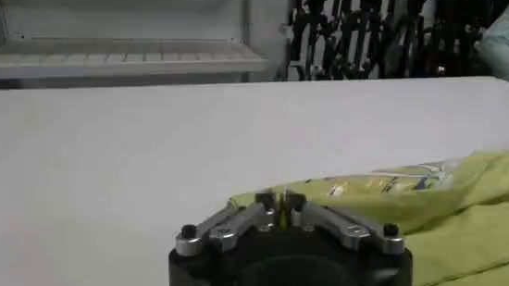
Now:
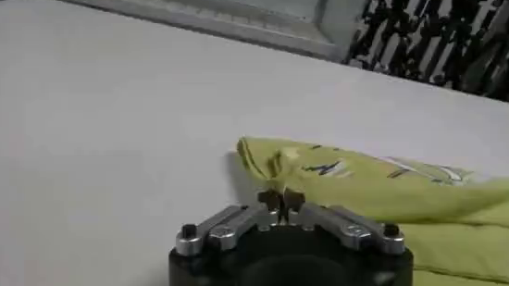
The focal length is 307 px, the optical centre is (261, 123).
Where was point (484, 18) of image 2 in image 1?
[388, 5]
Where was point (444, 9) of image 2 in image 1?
[355, 4]
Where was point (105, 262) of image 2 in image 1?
out of view
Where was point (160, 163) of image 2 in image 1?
[150, 256]
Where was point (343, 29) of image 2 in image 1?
[272, 42]
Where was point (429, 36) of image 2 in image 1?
[349, 31]
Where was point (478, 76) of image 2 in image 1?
[397, 56]
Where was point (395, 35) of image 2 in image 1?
[321, 37]
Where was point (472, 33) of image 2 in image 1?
[382, 20]
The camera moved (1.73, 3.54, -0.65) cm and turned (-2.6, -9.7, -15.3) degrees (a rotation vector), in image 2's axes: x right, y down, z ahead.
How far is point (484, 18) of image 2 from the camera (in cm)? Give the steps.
Same point in image 1: (388, 5)
Lens distortion: small
With the camera's turn undone = (388, 5) rotated by (2.6, 9.7, 15.3) degrees = (490, 26)
Shift in y = 26 − 18 = 8 px, too small to triangulate
Depth by eye ≈ 140.8 cm
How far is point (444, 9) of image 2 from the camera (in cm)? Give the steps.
Same point in image 1: (355, 4)
Lens distortion: small
With the camera's turn undone = (355, 4) rotated by (2.6, 9.7, 15.3) degrees = (451, 17)
Shift in y = 17 − 9 = 8 px, too small to triangulate
Depth by eye ≈ 124.4 cm
